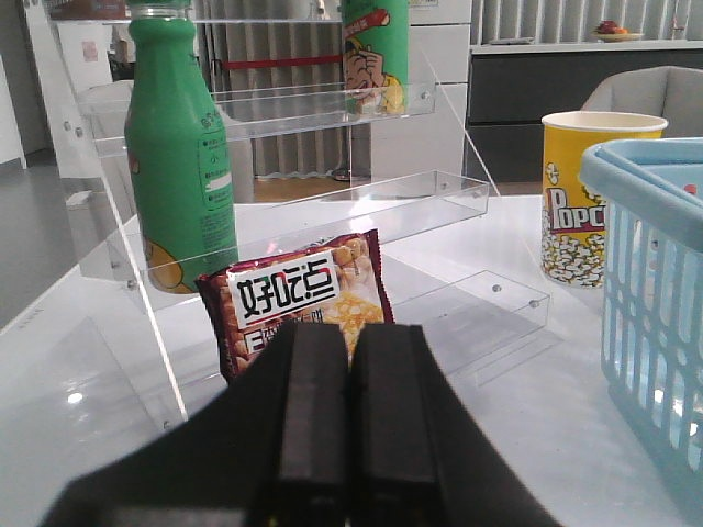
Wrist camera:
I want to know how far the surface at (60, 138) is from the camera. roughly 46.6 centimeters
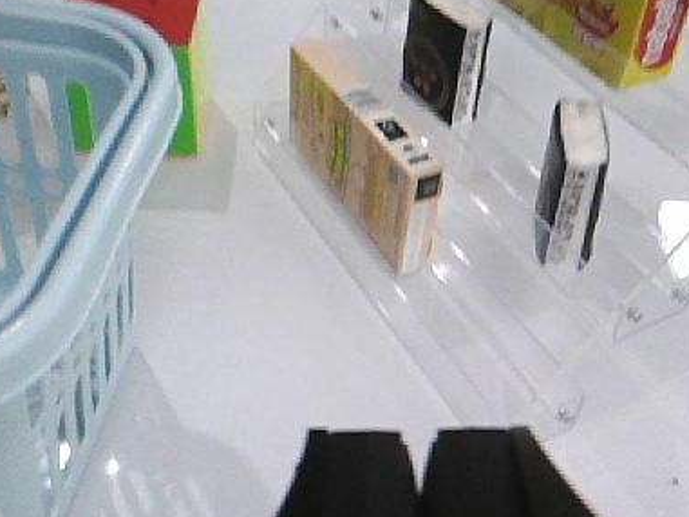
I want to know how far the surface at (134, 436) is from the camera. roughly 46.6 centimeters
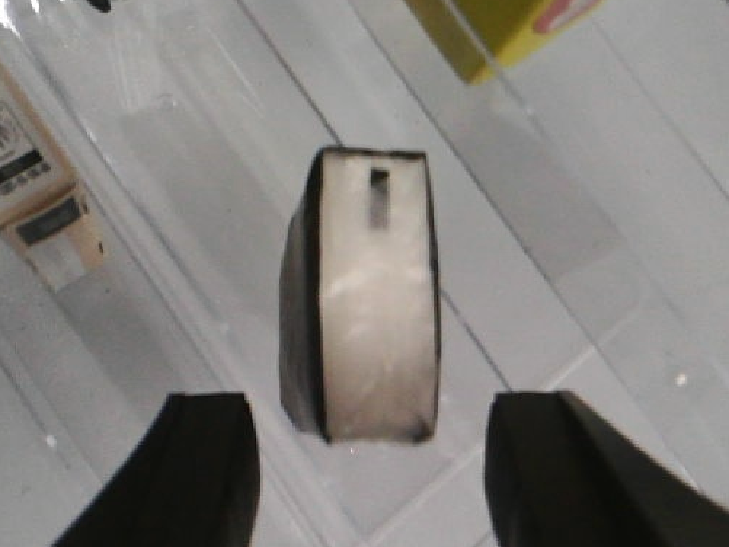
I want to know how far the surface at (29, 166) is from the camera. roughly 18.3 centimeters
